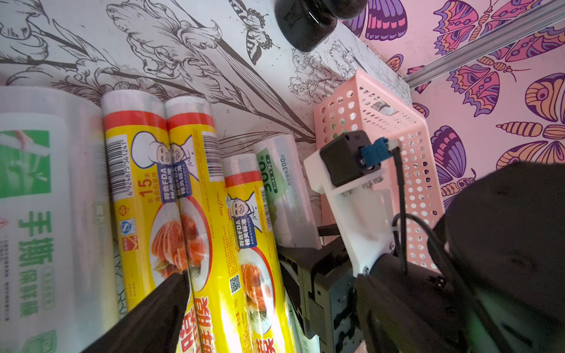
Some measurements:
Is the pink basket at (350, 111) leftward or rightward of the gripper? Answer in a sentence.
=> The lateral correction needed for the pink basket is to the right.
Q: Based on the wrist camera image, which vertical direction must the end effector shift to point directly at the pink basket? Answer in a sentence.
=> Pointing the TCP at the pink basket means moving it in the image up.
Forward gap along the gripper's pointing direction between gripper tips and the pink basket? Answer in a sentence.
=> The forward distance from the fingertips along the gripper's axis to the pink basket is 7.8 in.
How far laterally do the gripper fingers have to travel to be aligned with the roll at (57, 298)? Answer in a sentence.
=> The horizontal offset in the image from the tool tip to the roll at (57, 298) is 4.2 in to the left.
